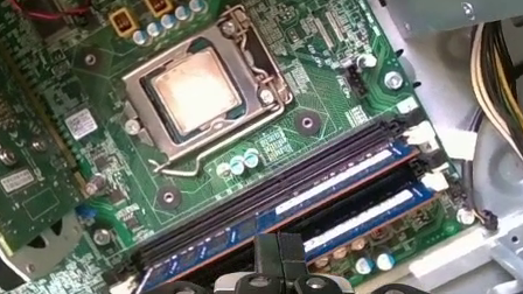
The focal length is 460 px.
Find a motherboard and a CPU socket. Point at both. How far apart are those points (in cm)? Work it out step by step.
Motherboard: pixel (178, 86), depth ≈ 21.1 cm
CPU socket: pixel (217, 86), depth ≈ 21.0 cm
Gap across the image ≈ 1.8 cm
Depth gap = 21.1 − 21.0 = 0.1 cm
Total distance = √(gap across the image² + depth gap²) = √(1.8² + 0.1²) = 1.8 cm
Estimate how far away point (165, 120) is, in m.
0.215
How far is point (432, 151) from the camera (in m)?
0.198
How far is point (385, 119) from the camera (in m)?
0.212
